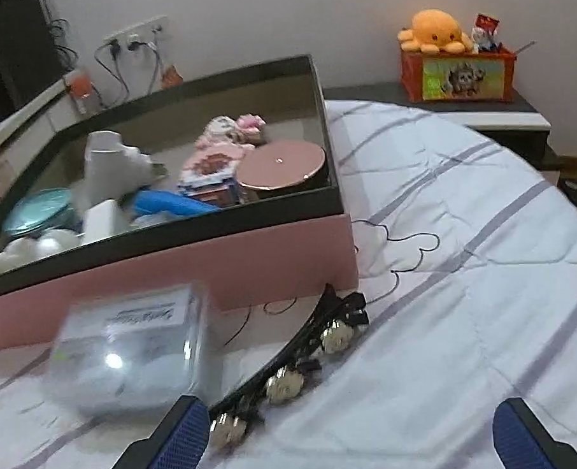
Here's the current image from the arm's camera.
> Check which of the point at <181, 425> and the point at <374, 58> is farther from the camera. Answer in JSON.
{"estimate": "point at <374, 58>"}
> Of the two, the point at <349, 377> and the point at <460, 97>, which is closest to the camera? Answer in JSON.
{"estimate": "point at <349, 377>"}
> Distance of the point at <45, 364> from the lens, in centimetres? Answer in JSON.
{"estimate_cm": 20.0}
